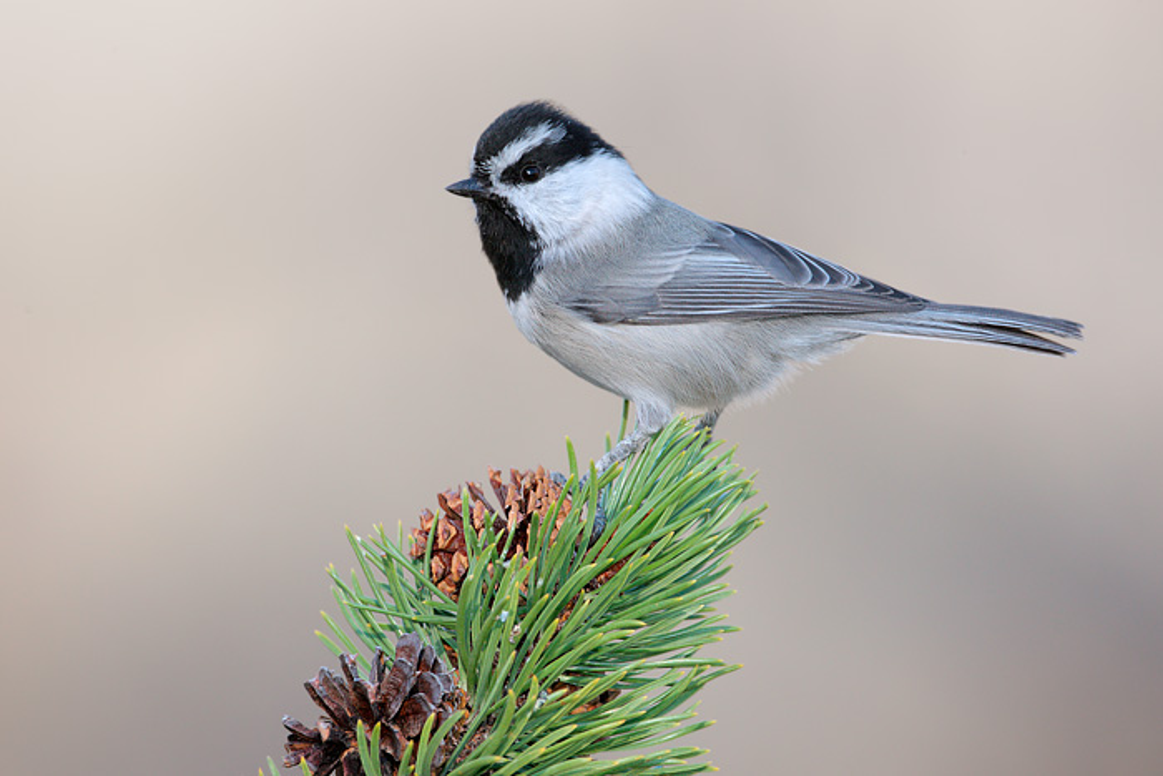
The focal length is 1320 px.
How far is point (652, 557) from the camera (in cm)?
15.8
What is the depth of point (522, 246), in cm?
25.1
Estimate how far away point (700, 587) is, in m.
0.164
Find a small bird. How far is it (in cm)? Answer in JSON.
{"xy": [677, 281], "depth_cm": 25.2}
